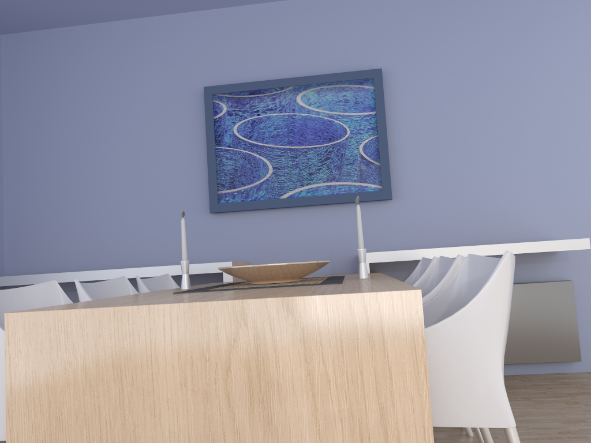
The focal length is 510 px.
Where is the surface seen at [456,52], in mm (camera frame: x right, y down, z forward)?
(1104, -1163, 3514)

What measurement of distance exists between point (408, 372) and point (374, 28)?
118 inches

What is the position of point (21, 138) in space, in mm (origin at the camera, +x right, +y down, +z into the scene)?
(-2054, -621, 3839)

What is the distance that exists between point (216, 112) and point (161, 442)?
2.75m

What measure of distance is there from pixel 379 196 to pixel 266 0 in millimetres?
1629

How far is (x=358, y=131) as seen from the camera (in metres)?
3.48

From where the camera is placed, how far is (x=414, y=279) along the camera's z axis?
288 cm

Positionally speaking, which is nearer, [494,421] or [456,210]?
[494,421]

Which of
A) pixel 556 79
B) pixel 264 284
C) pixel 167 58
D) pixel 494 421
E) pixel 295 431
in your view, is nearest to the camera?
pixel 295 431

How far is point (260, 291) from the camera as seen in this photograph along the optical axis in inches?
60.6

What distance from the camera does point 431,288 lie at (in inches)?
90.2

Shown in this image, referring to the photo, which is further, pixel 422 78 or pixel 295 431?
pixel 422 78

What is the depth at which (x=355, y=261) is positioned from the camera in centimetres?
348

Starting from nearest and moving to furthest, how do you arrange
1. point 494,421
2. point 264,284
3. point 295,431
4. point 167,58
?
1. point 295,431
2. point 494,421
3. point 264,284
4. point 167,58

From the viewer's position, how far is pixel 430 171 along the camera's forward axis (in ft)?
11.4

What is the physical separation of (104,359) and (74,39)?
11.0 ft

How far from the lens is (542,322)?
3.24 m

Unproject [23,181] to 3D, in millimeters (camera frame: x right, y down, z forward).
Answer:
(-2025, -294, 3809)

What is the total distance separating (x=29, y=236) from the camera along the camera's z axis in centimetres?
377

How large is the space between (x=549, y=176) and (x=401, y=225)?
1011 millimetres

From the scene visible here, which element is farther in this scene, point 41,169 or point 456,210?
point 41,169

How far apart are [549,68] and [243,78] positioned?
209 cm

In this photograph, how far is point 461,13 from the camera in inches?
139
